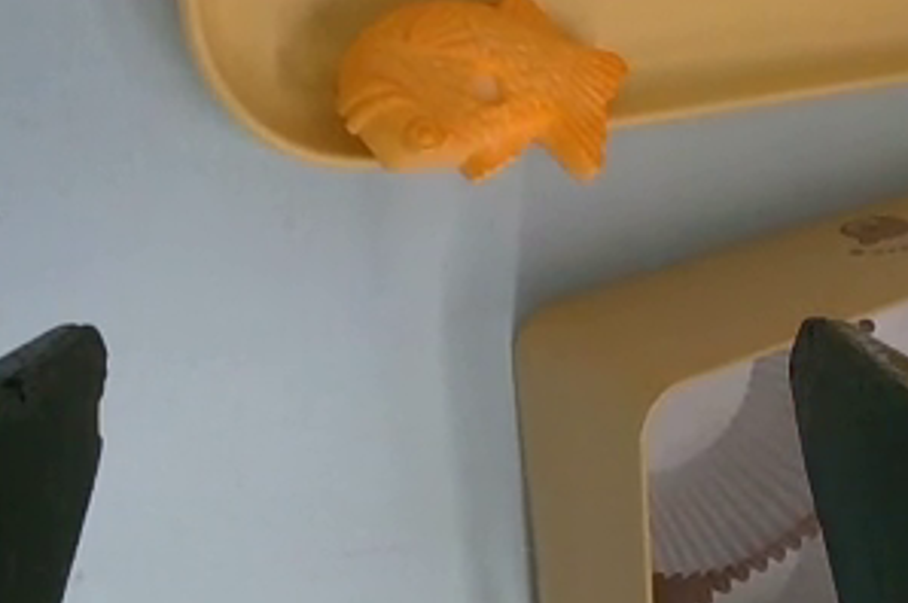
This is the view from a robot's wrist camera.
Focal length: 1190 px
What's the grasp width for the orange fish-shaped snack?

3.3cm.

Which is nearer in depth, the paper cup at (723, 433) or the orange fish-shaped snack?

The orange fish-shaped snack.

